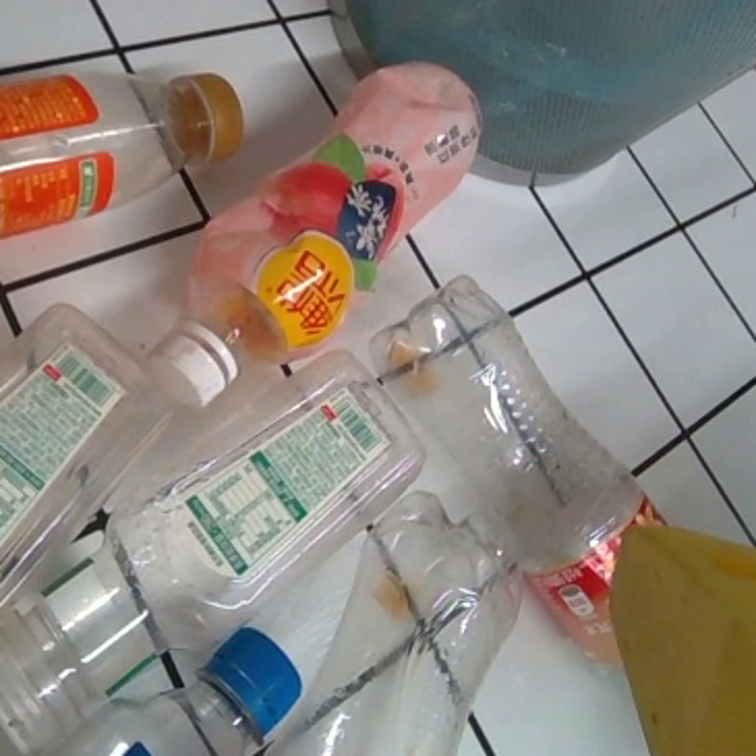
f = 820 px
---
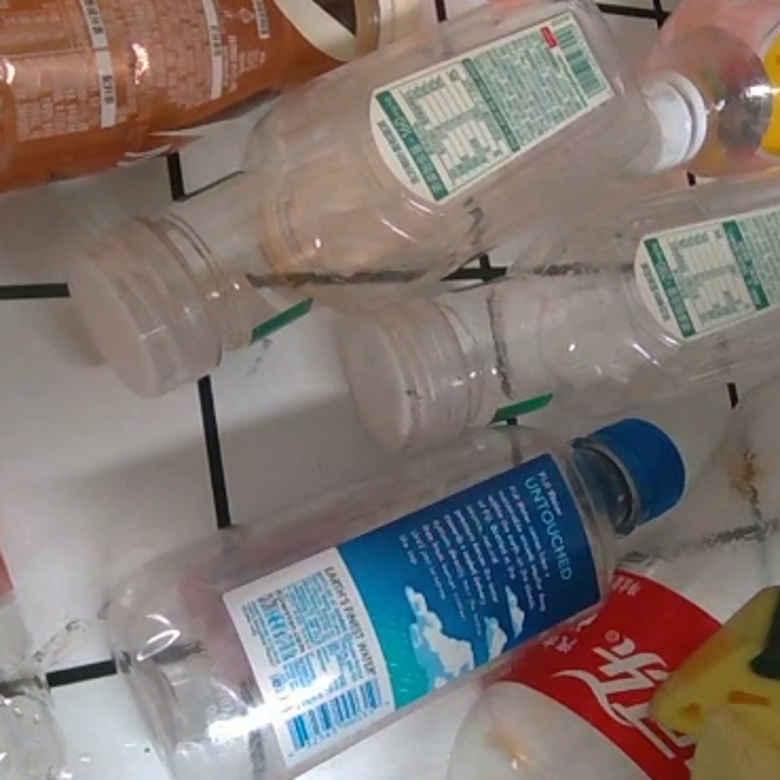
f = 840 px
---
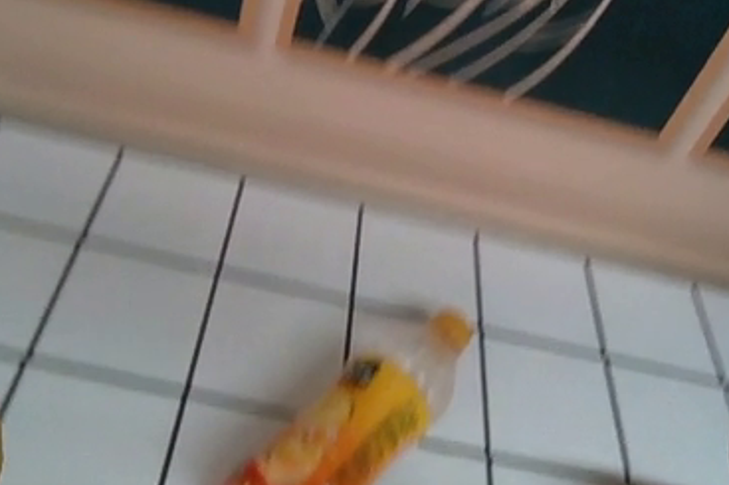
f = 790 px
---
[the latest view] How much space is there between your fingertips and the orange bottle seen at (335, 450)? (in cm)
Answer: 35.4 centimetres
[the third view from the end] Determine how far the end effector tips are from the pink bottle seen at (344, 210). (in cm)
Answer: 24.4 centimetres
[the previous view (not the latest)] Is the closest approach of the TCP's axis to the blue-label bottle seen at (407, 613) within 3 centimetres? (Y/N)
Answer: N
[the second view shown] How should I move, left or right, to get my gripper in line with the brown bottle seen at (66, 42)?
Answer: left
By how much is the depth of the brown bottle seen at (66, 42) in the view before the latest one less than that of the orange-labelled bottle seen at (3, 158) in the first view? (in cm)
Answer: 11.5 centimetres
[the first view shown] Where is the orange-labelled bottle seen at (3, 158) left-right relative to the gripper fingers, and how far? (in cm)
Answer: left: 10.3 centimetres
